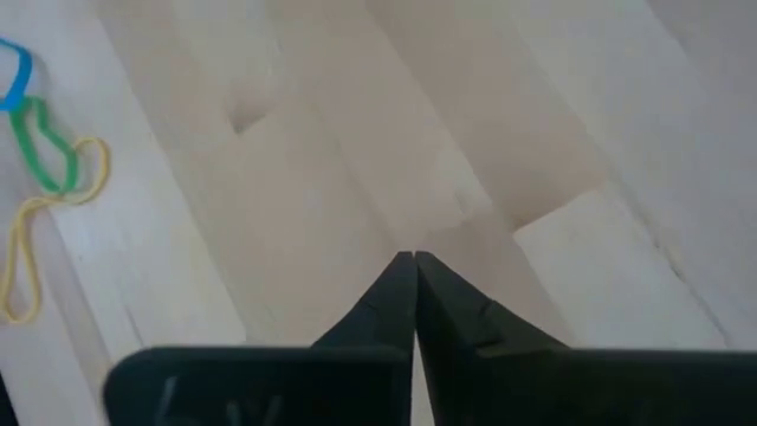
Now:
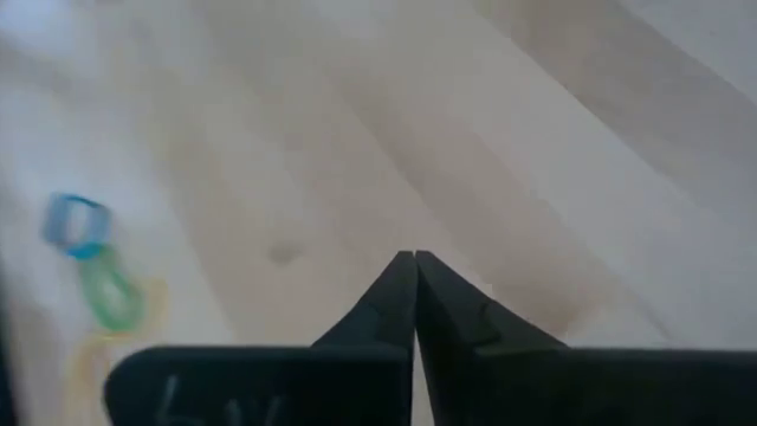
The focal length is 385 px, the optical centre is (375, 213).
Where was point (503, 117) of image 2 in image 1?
out of view
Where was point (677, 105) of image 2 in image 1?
out of view
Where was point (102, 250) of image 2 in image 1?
[33, 104]
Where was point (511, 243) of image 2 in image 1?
[500, 120]
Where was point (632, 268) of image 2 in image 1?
[627, 155]
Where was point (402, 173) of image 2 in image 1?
[385, 30]
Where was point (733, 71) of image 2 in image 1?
out of view
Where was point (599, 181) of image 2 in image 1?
[611, 54]
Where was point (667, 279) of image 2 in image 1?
[663, 170]
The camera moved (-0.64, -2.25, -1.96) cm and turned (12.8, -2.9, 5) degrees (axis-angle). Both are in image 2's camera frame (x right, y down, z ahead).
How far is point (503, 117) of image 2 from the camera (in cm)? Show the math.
Match in image 1: out of view, so can't triangulate
Depth ≈ 20.3 cm
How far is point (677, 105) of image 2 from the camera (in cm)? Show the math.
Match in image 1: out of view, so can't triangulate
Depth ≈ 17.6 cm
